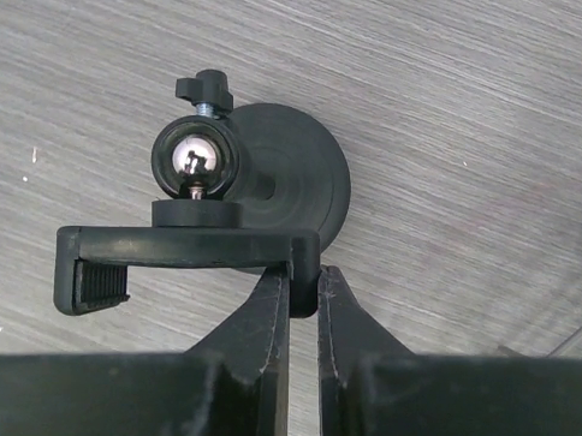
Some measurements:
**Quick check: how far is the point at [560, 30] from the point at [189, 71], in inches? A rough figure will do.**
10 inches

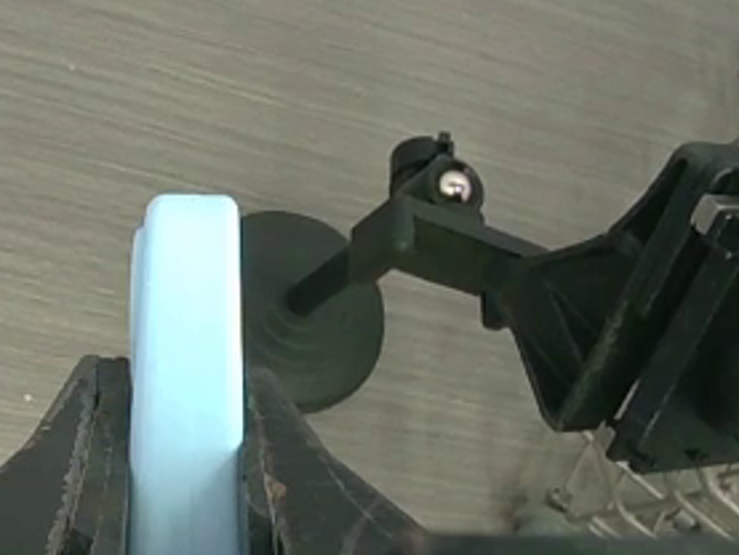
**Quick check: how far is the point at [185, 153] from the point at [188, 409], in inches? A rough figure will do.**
19 inches

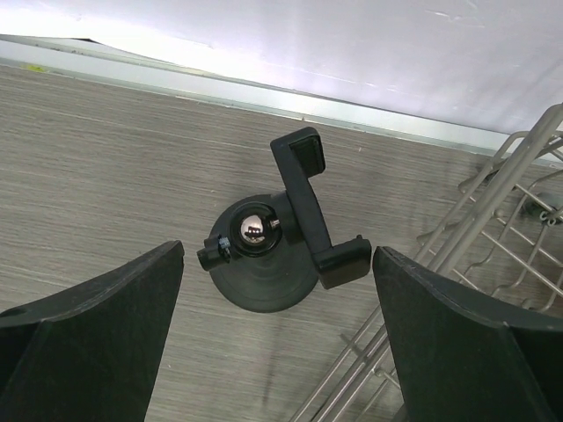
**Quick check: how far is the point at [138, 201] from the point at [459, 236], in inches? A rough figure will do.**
11 inches

